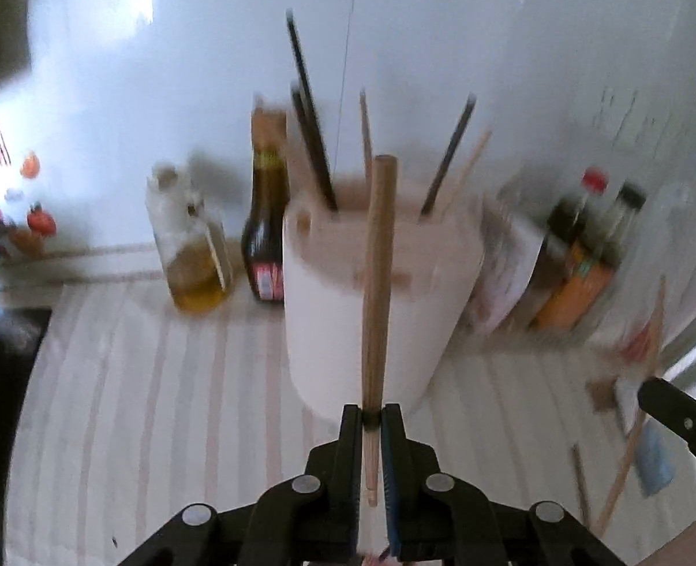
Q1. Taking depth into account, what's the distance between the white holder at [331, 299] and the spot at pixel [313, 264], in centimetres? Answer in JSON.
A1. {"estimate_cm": 2.4}

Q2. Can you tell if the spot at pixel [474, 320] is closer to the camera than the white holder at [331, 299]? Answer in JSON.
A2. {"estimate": false}

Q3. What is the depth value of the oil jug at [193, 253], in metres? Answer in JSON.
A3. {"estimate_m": 0.351}

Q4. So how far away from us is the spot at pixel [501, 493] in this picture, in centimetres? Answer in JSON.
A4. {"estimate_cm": 29.5}

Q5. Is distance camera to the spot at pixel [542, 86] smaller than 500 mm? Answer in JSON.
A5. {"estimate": true}

